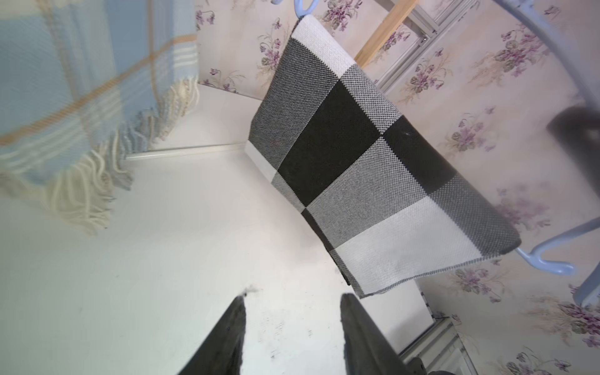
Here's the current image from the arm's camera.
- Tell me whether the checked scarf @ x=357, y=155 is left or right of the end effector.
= right
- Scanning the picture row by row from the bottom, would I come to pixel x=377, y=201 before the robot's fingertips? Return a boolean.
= false
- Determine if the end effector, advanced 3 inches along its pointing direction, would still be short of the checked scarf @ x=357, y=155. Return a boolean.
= true
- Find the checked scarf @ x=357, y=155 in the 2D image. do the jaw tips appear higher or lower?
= lower
